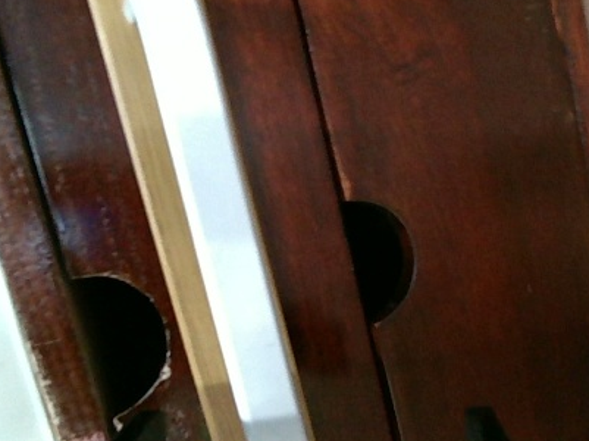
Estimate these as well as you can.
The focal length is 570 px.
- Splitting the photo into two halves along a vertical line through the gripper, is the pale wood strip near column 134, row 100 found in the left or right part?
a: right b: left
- b
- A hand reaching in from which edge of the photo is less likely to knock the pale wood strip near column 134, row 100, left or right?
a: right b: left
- a
